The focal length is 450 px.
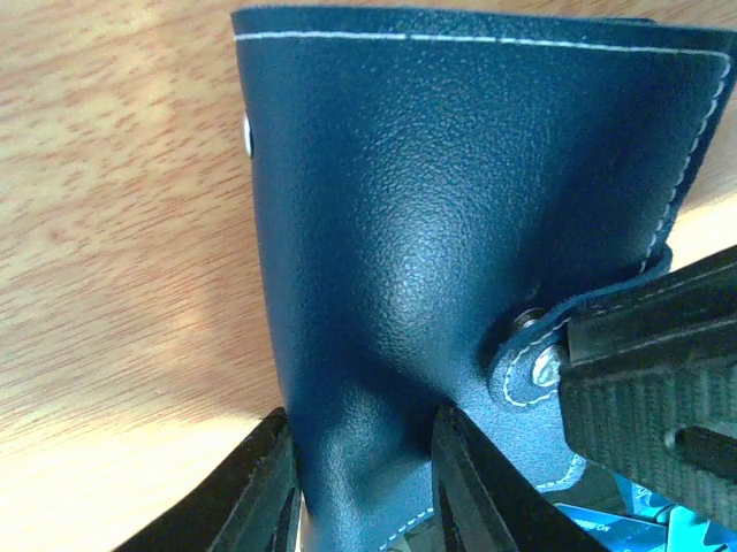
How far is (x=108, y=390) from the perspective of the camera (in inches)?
3.48

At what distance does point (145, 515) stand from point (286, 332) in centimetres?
7.0

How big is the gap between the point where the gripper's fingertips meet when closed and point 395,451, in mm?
9

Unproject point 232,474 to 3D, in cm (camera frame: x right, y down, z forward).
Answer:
(-1.9, 2.9, 6.5)

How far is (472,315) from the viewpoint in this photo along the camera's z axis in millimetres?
78

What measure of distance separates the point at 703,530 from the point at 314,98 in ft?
0.642

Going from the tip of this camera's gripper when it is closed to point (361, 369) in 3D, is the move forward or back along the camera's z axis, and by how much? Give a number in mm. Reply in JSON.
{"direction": "back", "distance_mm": 19}

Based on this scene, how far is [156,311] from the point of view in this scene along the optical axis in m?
0.084

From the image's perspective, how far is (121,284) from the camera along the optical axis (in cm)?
8.0

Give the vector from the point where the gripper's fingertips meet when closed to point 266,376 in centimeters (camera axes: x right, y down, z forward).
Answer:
(-2.2, -1.2, 0.0)

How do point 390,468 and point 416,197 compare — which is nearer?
point 416,197

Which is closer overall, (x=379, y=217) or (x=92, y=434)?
(x=379, y=217)

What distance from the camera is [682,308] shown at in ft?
0.239

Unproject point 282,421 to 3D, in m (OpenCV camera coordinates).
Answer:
(-0.015, 0.028, 0.085)

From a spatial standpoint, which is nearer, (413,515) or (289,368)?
(289,368)

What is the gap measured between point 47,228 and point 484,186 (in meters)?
0.070

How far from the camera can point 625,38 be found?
2.41 inches

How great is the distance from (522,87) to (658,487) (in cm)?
6.1

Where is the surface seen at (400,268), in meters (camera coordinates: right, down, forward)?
(0.005, -0.001, 0.069)

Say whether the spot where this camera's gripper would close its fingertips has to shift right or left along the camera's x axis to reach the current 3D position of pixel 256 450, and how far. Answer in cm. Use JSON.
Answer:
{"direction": "left", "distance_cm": 1.8}

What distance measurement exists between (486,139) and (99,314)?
0.239 ft

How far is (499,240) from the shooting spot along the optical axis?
0.237 feet

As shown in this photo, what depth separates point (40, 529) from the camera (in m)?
0.099

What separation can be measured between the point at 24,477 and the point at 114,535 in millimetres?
26

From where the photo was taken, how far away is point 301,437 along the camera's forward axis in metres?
0.081
